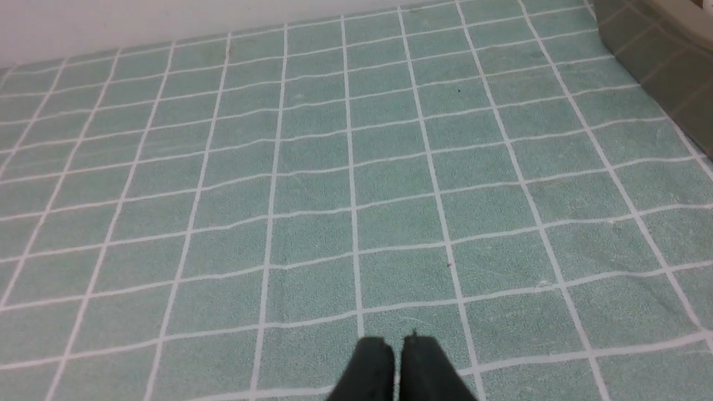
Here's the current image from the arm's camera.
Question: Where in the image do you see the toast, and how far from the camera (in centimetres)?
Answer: Not in frame

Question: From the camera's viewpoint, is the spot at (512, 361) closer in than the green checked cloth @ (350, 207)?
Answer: Yes

